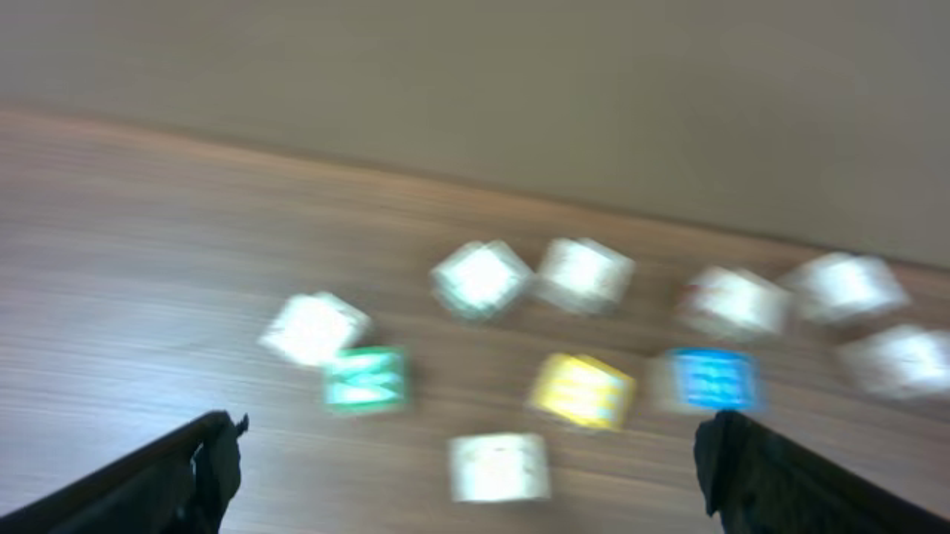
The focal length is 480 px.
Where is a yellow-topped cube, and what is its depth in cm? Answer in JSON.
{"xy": [582, 392], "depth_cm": 25.6}
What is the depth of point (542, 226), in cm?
33.3
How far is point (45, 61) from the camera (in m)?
0.282
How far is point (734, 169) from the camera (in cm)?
28.6
